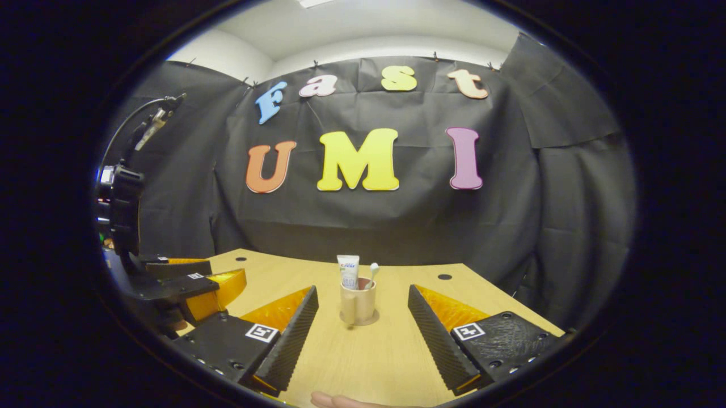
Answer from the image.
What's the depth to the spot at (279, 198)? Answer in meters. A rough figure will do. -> 0.80
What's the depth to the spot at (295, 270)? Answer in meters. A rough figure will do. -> 0.64
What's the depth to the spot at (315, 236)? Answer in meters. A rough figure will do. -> 0.76
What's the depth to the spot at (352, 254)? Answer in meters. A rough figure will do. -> 0.75
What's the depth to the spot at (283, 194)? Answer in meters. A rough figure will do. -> 0.80
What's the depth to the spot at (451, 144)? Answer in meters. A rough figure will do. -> 0.67
